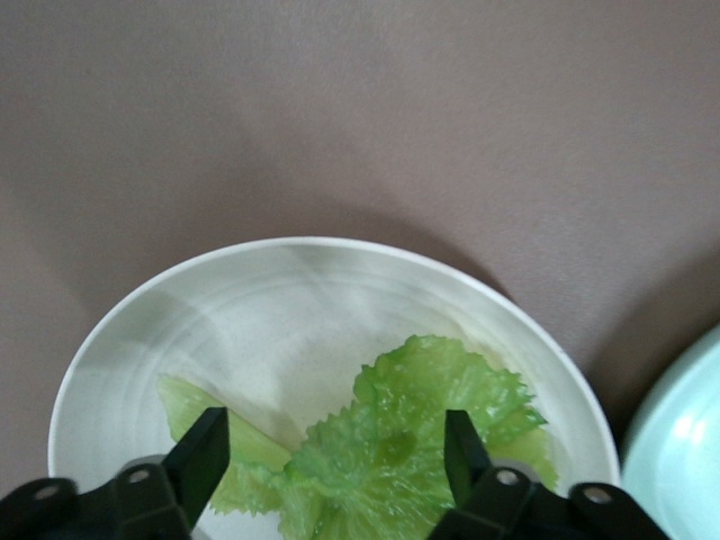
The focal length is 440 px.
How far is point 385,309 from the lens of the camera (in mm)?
169

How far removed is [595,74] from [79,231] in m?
0.209

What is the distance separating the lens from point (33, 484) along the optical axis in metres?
0.105

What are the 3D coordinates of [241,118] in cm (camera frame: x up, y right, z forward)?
(5.9, -4.6, 16.4)

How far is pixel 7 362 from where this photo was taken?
0.662 feet

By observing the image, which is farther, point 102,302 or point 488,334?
point 102,302

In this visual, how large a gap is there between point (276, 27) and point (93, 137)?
0.276 ft

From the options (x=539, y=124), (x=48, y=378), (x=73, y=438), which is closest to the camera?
(x=539, y=124)

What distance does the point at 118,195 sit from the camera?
0.577 feet

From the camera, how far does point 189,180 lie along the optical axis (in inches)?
6.77

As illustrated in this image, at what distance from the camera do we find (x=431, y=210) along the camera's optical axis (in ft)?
0.549

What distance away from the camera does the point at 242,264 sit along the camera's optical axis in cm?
15.3

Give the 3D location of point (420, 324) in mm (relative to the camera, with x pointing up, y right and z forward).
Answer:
(-19, 22, 166)

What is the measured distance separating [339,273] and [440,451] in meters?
0.078

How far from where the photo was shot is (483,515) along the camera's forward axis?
92mm

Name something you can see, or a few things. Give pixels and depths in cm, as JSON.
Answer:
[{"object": "plate", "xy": [281, 304], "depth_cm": 17.2}, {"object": "lettuce", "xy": [394, 461], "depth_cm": 16.9}]

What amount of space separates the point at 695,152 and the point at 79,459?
269 millimetres

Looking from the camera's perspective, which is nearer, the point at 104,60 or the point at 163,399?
the point at 104,60
